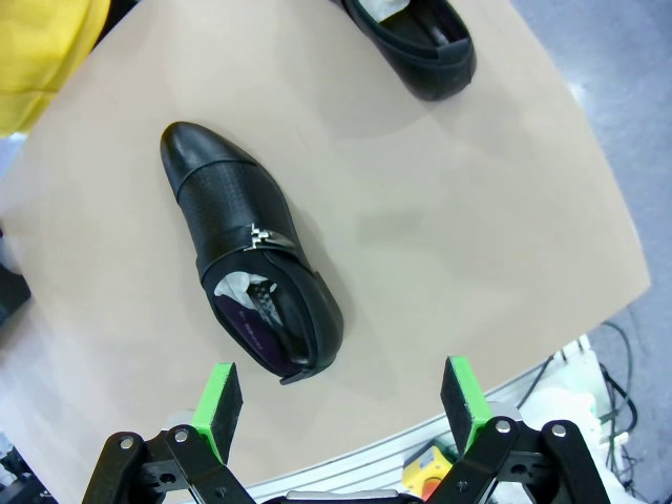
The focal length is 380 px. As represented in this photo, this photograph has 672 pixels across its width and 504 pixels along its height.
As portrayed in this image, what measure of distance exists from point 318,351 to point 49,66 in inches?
23.55

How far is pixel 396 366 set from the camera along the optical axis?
0.378 meters

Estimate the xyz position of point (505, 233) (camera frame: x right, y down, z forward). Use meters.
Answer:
(0.159, -0.025, 0.333)

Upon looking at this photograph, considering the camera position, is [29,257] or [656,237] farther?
[656,237]

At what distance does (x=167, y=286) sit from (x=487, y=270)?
0.341m

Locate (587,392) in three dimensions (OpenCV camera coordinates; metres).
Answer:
(0.376, 0.197, 0.460)

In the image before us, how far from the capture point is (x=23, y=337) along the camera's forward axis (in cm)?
48.5

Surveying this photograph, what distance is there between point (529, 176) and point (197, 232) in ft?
0.997

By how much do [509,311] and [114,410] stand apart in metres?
0.540

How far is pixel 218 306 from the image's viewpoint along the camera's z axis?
0.298 m

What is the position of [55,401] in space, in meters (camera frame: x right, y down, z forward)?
(-0.486, 0.244, 0.502)

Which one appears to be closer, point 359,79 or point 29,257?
point 359,79

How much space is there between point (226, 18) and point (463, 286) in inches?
14.34

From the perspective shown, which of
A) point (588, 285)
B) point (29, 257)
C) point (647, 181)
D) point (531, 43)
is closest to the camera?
point (531, 43)

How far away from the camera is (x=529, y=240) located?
33.0cm

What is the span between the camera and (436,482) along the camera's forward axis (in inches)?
18.60

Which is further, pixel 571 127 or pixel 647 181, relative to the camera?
pixel 647 181

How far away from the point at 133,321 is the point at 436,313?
0.355m

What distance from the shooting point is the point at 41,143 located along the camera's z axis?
1.319ft

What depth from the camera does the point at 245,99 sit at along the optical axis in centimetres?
34.8

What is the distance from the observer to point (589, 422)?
1.321ft

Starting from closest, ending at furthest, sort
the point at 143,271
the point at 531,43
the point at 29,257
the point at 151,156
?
the point at 531,43 → the point at 151,156 → the point at 143,271 → the point at 29,257

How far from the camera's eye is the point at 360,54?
1.053ft
